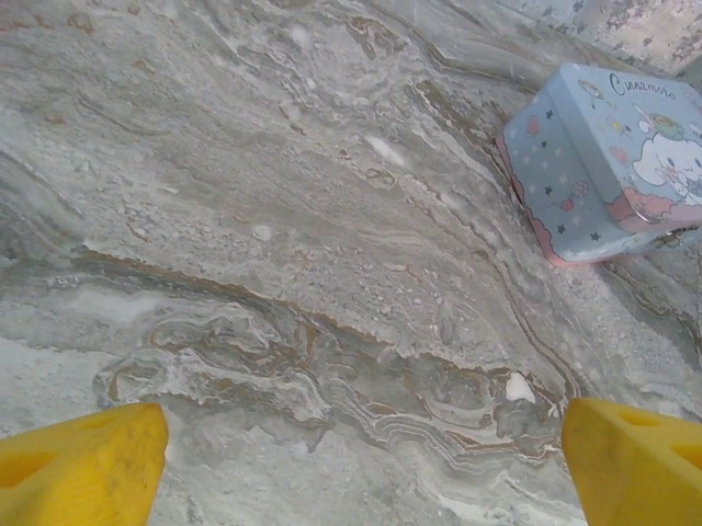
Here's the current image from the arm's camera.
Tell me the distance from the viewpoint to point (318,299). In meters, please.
~0.237 meters
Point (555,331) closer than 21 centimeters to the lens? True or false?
False
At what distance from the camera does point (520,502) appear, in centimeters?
~23.1 centimeters
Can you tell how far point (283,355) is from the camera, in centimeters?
~21.6 centimeters
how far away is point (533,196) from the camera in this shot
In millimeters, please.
~325 millimeters
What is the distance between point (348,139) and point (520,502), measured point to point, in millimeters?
~243 millimeters
